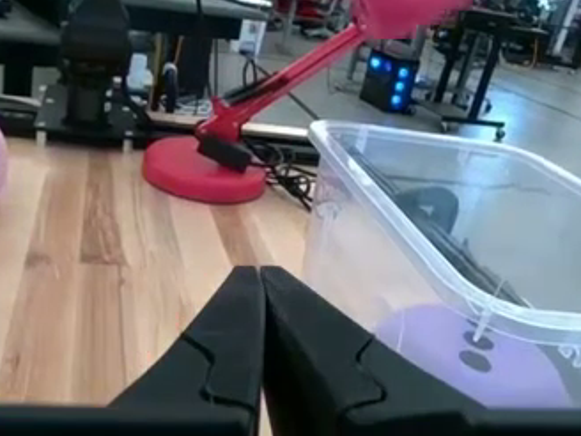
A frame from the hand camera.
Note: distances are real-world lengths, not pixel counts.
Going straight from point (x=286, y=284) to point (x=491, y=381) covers 180 millimetres.
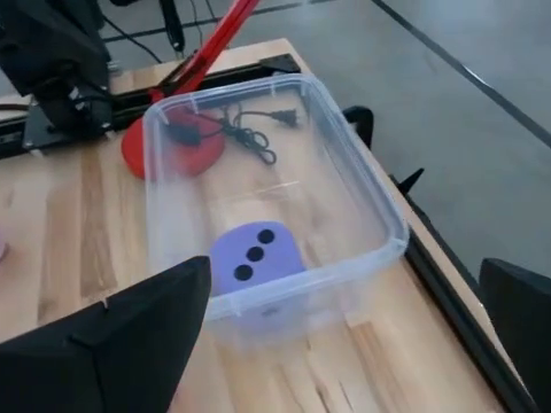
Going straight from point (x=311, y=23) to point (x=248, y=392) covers 2755 millimetres.
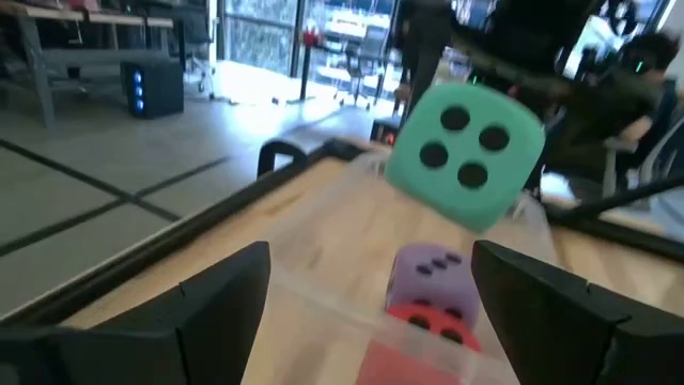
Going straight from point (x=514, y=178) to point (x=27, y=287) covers 1821 millimetres.
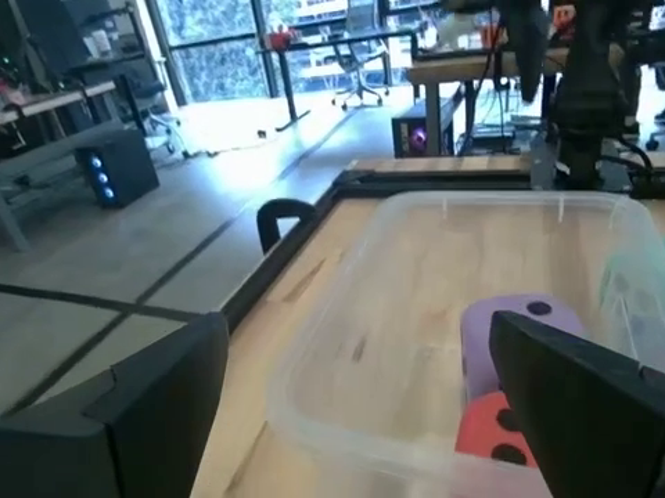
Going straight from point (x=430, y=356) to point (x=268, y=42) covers 4851 millimetres.
